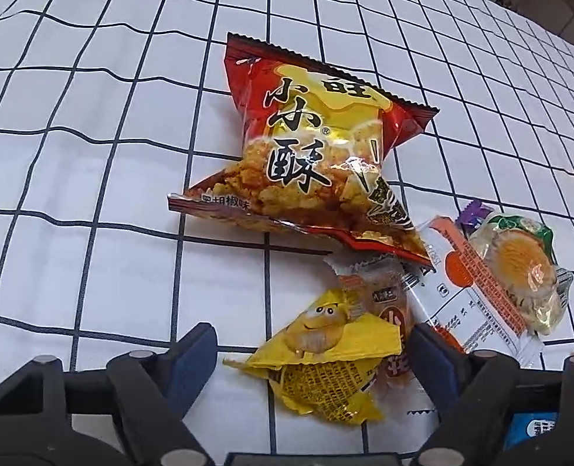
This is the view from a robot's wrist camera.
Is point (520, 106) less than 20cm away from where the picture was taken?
Nope.
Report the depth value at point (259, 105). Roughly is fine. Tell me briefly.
The z-distance from the camera to point (259, 105) is 17cm.
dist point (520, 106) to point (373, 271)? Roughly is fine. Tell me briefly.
The distance separating point (520, 106) and point (373, 271) is roughly 27cm.
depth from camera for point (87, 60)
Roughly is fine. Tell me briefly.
Point (87, 60) appears at a camera distance of 22cm.
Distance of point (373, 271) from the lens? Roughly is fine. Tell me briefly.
Looking through the camera, point (373, 271) is about 17cm away.
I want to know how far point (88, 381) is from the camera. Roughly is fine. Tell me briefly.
Measured from the camera, point (88, 381) is 9cm away.
